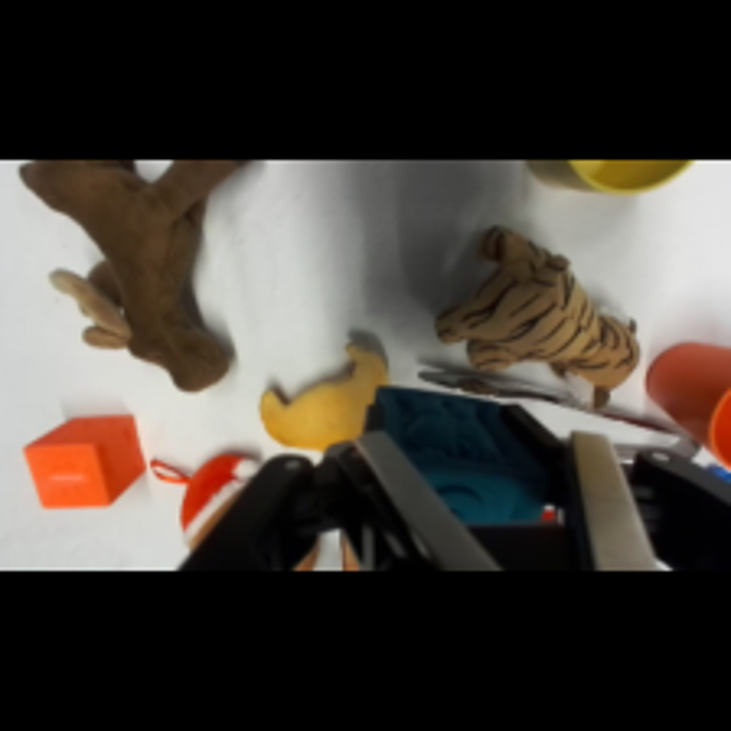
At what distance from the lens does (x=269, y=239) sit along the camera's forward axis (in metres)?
0.298

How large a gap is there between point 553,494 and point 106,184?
294mm

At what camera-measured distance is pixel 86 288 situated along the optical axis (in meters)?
0.248

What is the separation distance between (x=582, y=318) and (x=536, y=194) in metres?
0.102

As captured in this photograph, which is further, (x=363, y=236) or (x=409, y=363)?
(x=409, y=363)

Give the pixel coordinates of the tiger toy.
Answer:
(543, 321)

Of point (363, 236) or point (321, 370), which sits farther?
point (321, 370)

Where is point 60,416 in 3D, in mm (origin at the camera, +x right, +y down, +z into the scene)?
(-269, 40, 346)

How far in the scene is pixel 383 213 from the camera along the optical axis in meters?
0.290

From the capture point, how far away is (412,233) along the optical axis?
11.56 inches

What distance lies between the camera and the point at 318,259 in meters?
0.301

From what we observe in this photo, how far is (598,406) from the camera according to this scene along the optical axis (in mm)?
280

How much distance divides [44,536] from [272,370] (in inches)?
11.52

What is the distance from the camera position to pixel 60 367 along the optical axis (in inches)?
13.10

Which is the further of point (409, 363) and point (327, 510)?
point (409, 363)

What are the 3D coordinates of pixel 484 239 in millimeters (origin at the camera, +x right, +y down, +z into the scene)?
(82, -92, 278)

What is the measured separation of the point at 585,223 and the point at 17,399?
48.5 cm

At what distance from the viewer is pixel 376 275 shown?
303mm
